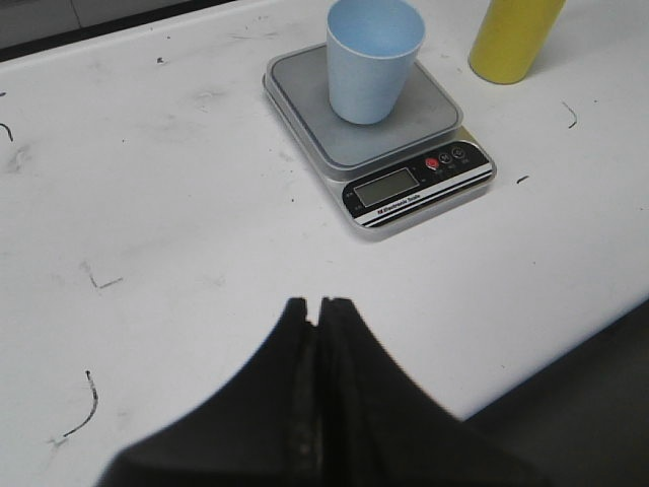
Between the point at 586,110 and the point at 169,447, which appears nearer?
the point at 169,447

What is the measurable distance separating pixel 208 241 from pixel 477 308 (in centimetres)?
21.8

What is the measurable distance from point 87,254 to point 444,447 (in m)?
0.381

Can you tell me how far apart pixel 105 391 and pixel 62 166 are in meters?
0.202

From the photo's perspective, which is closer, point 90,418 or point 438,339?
point 90,418

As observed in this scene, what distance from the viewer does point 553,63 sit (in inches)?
21.80

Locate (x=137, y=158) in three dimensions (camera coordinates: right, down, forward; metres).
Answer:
(-0.165, -0.055, 0.440)

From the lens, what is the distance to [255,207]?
421 millimetres

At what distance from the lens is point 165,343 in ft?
1.162

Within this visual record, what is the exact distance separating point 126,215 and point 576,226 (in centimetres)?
38.3

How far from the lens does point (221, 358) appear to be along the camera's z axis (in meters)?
0.351

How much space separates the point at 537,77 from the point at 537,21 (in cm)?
8.7

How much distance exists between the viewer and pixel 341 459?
0.075 metres

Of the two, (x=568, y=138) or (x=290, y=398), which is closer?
(x=290, y=398)

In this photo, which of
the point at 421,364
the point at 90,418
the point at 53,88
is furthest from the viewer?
the point at 53,88

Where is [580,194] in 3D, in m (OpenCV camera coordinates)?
(0.233, -0.024, 0.457)

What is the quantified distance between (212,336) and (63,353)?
10.0cm

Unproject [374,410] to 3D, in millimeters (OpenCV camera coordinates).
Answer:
(7, 27, 70)

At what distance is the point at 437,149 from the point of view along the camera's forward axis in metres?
0.444

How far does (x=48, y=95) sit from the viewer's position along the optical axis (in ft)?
1.545

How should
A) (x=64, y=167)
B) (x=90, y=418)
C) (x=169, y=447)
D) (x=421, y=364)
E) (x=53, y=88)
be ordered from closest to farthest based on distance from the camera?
1. (x=169, y=447)
2. (x=90, y=418)
3. (x=421, y=364)
4. (x=64, y=167)
5. (x=53, y=88)

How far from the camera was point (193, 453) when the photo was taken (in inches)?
2.25

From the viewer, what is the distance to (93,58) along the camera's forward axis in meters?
0.503
